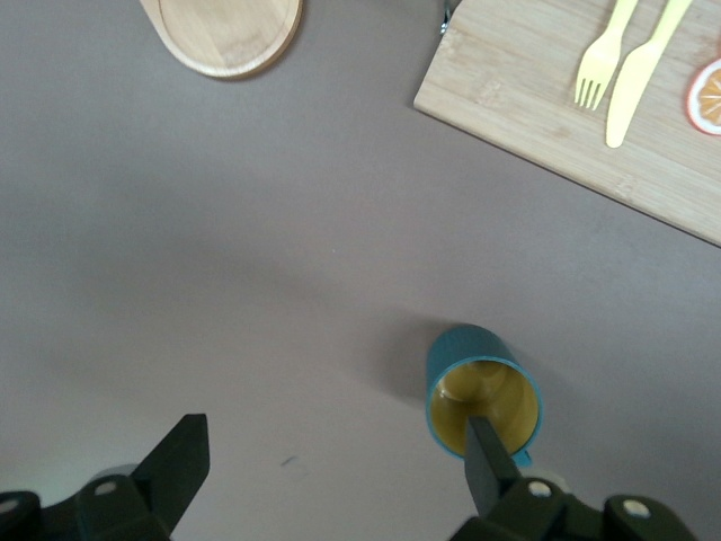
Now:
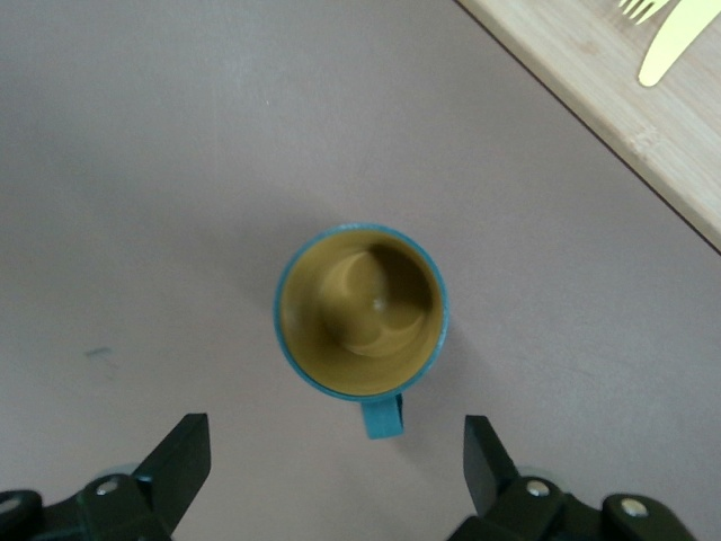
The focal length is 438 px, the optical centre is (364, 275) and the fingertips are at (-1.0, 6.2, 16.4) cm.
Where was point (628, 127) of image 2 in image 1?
[610, 182]
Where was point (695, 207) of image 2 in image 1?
[678, 222]
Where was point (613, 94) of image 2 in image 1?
[591, 161]
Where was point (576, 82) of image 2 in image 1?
[561, 162]
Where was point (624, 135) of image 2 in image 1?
[610, 189]
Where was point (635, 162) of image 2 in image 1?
[625, 202]
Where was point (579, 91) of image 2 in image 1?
[565, 168]
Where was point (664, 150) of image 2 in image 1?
[643, 189]
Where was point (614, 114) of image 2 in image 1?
[597, 176]
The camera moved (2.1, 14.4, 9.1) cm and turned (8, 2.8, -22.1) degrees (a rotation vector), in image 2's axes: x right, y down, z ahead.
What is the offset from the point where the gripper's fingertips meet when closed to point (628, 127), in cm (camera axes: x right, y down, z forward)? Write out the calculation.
Same point in image 1: (610, 182)
Lens distortion: small
Corrected for the turn = (610, 182) rotated by (-8, -2.8, 22.1) degrees = (587, 336)
Shift in y = 336 - 127 = 209 px
Pixels from centre = 336 - 275 = 61 px
Depth = (focal length × move down - pixels from centre × move ahead) / shift = (438 × 14.4 - 61 × 9.1) / 209 = (6307.2 - 555.1) / 209 = 5752.1 / 209 = 27.5 cm
Right of the camera ≈ 16.7 cm
Down from the camera ≈ -9.4 cm
Offset = (right, down, depth) - fingertips = (16.7, -9.4, 27.5) - (-1.0, 6.2, 16.4) = (17.7, -15.6, 11.1) cm
Between the fingers? no
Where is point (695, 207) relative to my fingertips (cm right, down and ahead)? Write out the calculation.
Same point in image 1: (678, 222)
Lens distortion: small
Corrected for the turn = (678, 222) rotated by (-8, -2.8, 22.1) degrees = (636, 398)
Shift in y = 398 - 207 = 191 px
Pixels from centre = 398 - 275 = 123 px
Depth = (focal length × move down - pixels from centre × move ahead) / shift = (438 × 14.4 - 123 × 9.1) / 191 = (6307.2 - 1119.3) / 191 = 5187.9 / 191 = 27.2 cm
Right of the camera ≈ 20.8 cm
Down from the camera ≈ -4.2 cm
Offset = (right, down, depth) - fingertips = (20.8, -4.2, 27.2) - (-1.0, 6.2, 16.4) = (21.8, -10.4, 10.8) cm
Between the fingers? no
